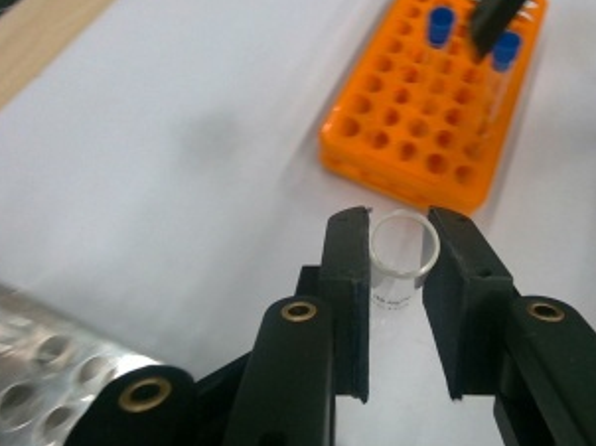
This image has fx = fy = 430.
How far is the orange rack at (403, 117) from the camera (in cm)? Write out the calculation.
Physical span ≈ 12.5 cm
Edge pixels: (358, 61), (514, 110)
Span in pixels = √((514 - 358)² + (110 - 61)²) = 164 px
Depth = focal length · physical span / span in pixels = 430 · 12.5 / 164 = 32.8 cm
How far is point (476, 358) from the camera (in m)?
0.08
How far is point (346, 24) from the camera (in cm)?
41.3
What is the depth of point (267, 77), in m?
0.38
